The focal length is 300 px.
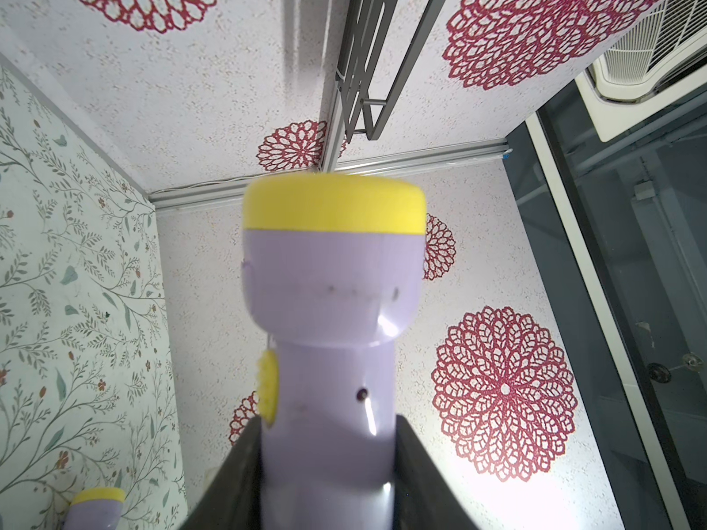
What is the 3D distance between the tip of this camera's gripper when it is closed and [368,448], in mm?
29

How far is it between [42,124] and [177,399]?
0.520 meters

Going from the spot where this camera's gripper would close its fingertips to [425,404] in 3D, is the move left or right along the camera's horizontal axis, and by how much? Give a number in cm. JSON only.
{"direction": "right", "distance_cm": 17.7}

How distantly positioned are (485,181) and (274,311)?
96.2 cm

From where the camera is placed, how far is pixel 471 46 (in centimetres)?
51.0

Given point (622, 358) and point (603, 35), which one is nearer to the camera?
point (603, 35)

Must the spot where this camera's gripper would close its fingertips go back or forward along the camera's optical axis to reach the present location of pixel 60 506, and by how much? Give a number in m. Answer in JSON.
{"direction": "forward", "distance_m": 0.163}

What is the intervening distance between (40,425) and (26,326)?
0.282 ft

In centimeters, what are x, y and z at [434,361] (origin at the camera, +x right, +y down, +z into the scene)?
(19.7, 22.9, 76.7)

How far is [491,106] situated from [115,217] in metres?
0.787

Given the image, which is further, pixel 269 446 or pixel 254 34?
pixel 254 34

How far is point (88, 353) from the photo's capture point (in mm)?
328

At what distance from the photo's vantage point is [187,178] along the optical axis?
62.1 centimetres

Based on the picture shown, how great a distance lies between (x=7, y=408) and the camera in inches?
8.77

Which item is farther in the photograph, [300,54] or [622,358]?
[622,358]

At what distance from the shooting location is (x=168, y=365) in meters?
0.533

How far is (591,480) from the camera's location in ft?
2.629

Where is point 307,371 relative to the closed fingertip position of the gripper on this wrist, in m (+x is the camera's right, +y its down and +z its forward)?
(-0.003, -0.028, -0.030)

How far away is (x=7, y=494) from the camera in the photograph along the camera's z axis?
21.2 centimetres

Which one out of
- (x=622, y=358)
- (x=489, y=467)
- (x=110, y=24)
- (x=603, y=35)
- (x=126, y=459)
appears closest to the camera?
(x=110, y=24)

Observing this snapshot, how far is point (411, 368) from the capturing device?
750mm

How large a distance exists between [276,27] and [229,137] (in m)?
0.223

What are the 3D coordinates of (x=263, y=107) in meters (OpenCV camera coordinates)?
(-0.159, -0.256, 0.502)

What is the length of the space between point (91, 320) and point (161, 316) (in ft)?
0.688

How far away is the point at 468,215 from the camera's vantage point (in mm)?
870

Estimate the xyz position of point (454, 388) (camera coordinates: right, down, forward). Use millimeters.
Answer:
(248, 290, 766)

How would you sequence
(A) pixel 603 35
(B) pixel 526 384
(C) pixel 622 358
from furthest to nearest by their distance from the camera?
1. (C) pixel 622 358
2. (B) pixel 526 384
3. (A) pixel 603 35
